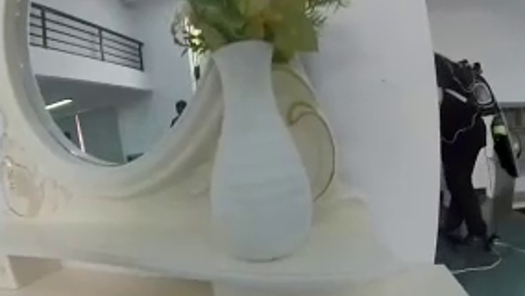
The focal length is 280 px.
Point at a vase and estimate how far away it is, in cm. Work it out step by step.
Position in the image: (259, 182)
Opposite edges: (239, 43), (270, 259)
Size in the image = √((270 − 239)² + (259 − 43)²) = 218 px
Real size ≈ 23.5 cm
Depth = focal length × real size / size in the image = 280 × 23.5 / 218 = 30.2 cm
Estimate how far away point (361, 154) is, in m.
0.409
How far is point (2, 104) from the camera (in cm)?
54.5
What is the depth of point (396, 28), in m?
0.353
